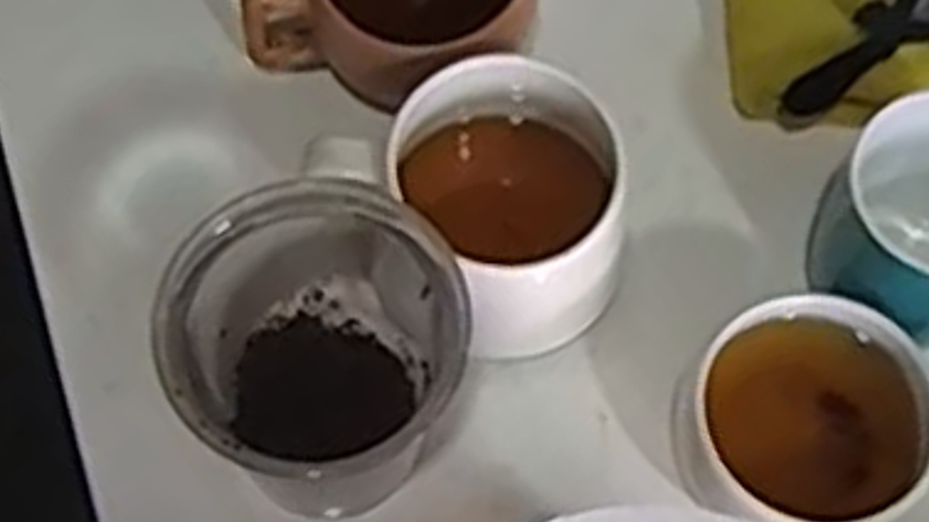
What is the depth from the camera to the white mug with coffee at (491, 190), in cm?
52.2
